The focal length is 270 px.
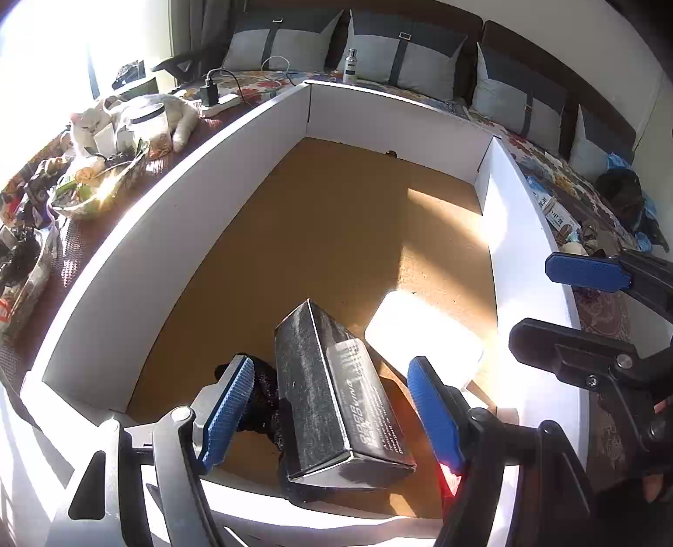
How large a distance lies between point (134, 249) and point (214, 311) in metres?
0.088

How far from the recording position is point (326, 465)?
0.263ft

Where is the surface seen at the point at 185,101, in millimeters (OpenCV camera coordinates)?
(-423, -503, 567)

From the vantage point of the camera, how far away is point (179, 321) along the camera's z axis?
0.641ft

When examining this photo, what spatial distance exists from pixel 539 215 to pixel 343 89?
314 mm

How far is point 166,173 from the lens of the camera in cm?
43.8

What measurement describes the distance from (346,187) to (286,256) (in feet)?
0.441

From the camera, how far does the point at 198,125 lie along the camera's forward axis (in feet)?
1.898

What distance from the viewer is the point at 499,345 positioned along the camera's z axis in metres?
0.220

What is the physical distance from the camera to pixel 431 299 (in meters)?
0.241

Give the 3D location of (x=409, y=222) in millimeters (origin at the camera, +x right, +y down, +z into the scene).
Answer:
(84, -60, 302)

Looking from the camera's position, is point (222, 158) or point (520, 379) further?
point (222, 158)

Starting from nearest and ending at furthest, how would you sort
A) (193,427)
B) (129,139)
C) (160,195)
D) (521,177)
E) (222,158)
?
(193,427) → (160,195) → (222,158) → (521,177) → (129,139)

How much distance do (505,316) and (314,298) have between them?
0.185m

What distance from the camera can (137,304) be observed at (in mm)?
153

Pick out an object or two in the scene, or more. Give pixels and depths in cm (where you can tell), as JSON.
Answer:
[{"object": "large white-walled box", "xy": [115, 267], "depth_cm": 12.5}, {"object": "black odor-removing-bar box", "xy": [334, 407]}]

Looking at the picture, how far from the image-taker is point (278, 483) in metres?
0.135

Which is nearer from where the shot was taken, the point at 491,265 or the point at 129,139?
the point at 491,265
